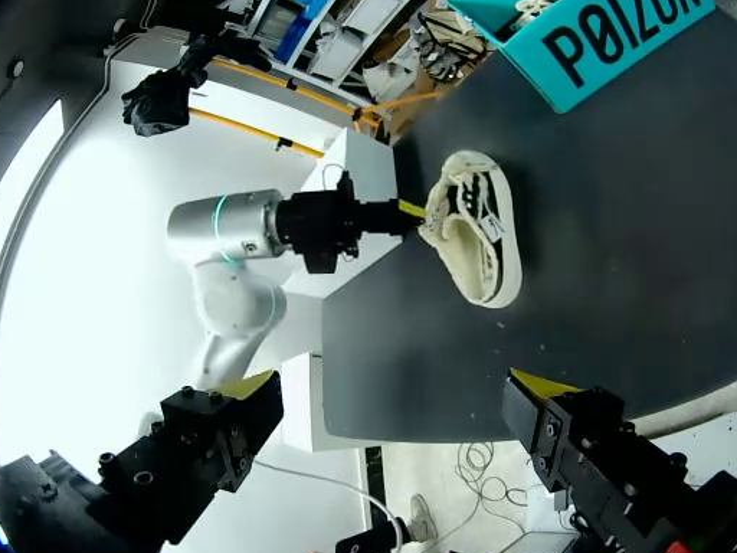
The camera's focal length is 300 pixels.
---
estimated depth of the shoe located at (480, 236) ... 34.8 cm
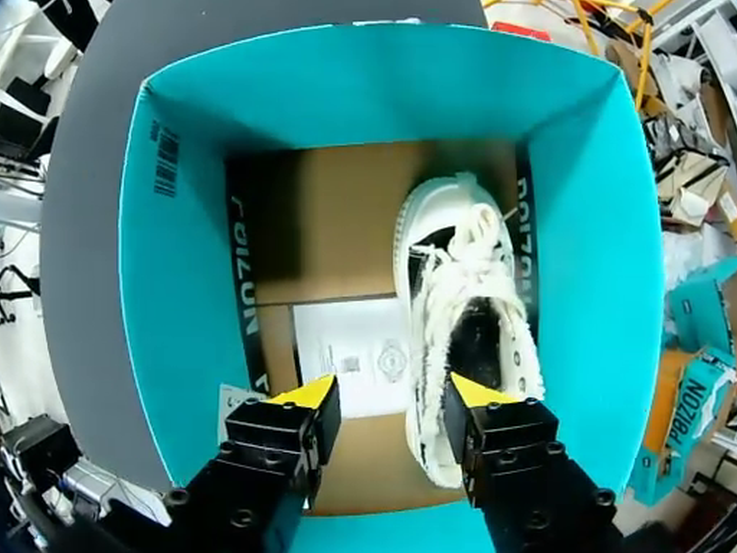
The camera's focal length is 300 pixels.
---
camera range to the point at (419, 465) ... 26.6 cm
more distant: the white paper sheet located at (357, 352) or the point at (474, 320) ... The white paper sheet located at (357, 352)
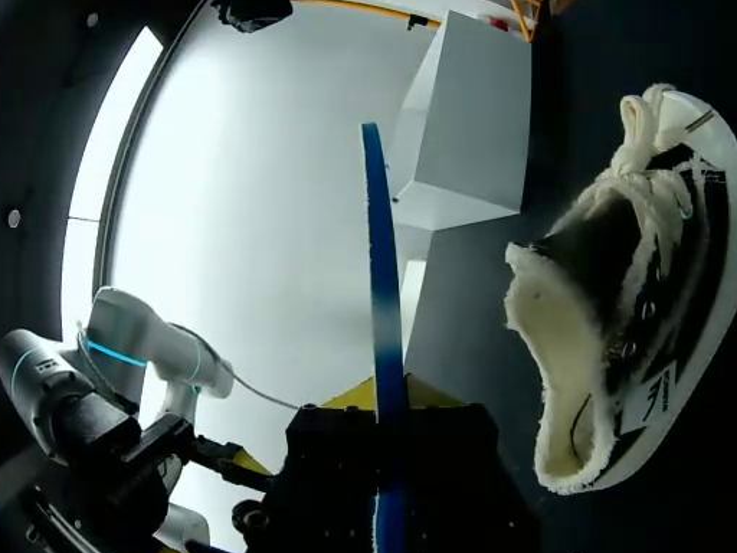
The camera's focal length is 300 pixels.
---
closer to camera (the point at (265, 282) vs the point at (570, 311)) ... The point at (570, 311)
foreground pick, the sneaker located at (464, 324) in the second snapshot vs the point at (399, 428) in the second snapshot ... The sneaker located at (464, 324) in the second snapshot
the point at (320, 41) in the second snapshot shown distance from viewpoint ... 11.3 cm
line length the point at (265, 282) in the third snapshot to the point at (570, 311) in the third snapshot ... 159.1 cm
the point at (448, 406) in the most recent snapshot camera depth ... 8.4 cm
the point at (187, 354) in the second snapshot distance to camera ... 15.4 cm
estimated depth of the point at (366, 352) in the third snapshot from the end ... 65.4 cm
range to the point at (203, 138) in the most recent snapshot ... 145.2 cm
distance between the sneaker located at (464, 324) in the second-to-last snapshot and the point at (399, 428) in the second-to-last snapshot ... 14.0 cm
